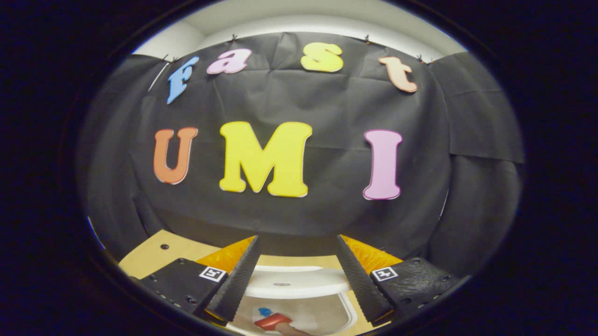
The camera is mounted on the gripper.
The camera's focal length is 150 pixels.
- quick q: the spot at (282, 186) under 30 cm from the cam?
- No
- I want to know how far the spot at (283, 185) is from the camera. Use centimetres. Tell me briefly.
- About 53.6 cm from the camera.
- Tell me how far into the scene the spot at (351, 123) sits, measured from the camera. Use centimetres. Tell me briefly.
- Somewhere near 52.1 cm.
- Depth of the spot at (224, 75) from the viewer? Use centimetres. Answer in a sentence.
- The camera is 48.0 cm from the spot at (224, 75).
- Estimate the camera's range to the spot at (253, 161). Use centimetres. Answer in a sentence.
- I'd estimate 52.5 cm.
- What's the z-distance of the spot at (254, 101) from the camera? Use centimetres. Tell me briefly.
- Close to 51.0 cm.
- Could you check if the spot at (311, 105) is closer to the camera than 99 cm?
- Yes
